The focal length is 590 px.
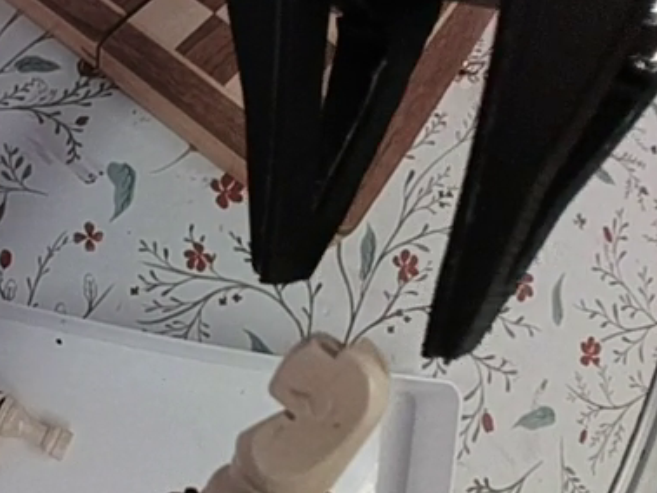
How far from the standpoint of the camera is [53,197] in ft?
0.798

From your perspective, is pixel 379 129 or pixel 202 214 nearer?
pixel 379 129

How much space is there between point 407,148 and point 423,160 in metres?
0.033

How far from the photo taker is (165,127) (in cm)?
27.1

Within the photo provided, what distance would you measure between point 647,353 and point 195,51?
323mm

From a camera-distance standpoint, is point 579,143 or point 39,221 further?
point 39,221

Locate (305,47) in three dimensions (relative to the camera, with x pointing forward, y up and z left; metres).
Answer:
(0.101, 0.035, 0.004)

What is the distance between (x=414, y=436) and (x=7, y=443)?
0.593ft

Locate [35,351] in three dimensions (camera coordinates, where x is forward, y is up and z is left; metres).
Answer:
(0.221, -0.045, 0.120)

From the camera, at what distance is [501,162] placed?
0.256ft

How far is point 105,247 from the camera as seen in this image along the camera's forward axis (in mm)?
246

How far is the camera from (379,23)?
124 mm

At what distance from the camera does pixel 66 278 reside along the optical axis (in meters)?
0.236

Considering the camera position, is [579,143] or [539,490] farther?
[539,490]

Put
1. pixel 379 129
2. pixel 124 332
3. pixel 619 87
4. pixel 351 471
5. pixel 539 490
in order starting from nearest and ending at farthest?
pixel 619 87
pixel 379 129
pixel 124 332
pixel 351 471
pixel 539 490

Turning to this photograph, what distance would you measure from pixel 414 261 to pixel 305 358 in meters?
0.225

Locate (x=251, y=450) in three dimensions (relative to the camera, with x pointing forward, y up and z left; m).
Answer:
(0.079, -0.029, 0.010)

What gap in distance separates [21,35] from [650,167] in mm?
420

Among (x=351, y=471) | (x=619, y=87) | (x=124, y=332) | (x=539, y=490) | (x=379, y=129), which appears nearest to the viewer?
(x=619, y=87)

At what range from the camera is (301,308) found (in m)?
0.271

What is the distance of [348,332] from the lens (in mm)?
276

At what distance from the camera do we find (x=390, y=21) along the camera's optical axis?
125mm

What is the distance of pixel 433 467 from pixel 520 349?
0.302ft
